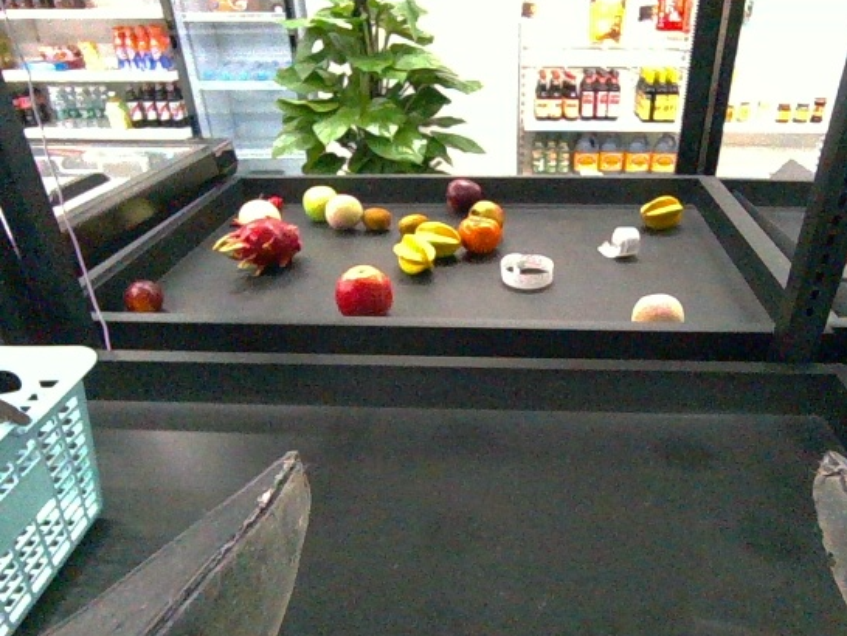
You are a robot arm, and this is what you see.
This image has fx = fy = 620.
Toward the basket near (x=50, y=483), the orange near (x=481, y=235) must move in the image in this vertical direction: down.
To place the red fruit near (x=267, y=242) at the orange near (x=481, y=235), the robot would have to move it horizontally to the right in the image.
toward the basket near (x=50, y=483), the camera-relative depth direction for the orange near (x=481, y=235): closer
